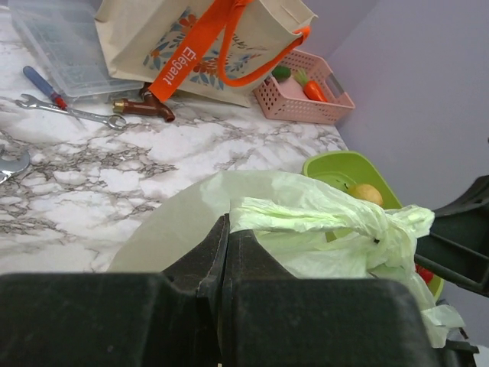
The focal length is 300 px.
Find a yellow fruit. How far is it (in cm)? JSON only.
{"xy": [364, 191], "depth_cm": 68.7}
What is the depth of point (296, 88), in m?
0.905
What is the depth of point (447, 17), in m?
0.684
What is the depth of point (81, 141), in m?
0.455
